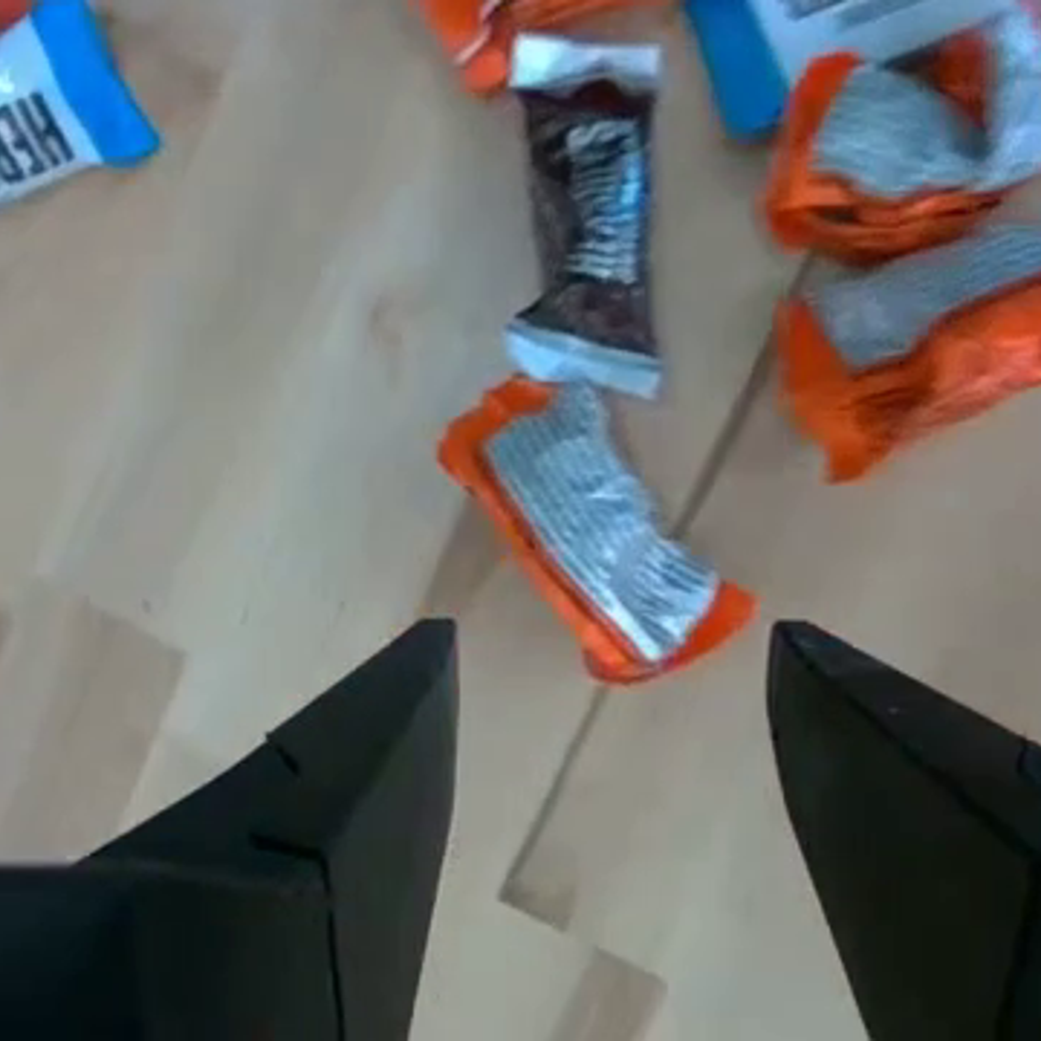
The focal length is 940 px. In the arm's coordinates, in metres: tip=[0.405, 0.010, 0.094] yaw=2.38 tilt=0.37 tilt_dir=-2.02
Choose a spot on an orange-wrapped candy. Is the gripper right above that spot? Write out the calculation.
Orange-wrapped candy: at (1036, 302)
Spot straight below the gripper: (647, 609)
Error right in the image ≈ 0.070 m
Error up in the image ≈ 0.057 m
Image right, in the arm's axes = (cos(yaw), sin(yaw)) = (cos(2.38), sin(2.38)) = (-0.724, 0.690)
Image up, in the arm's axes = (-sin(yaw), cos(yaw)) = (-0.690, -0.724)
Move = error right × image right + error up × image up = 0.070 × (-0.724, 0.690) + 0.057 × (-0.690, -0.724) = (-0.090, 0.007) m
New position = tip + move = (0.405, 0.010) + (-0.090, 0.007) = (0.315, 0.017) m
Distance to move = √((-0.090)² + 0.007²) = 0.090 m
Lined up (within 0.02 m)? 0.090 ≥ 0.02, so no
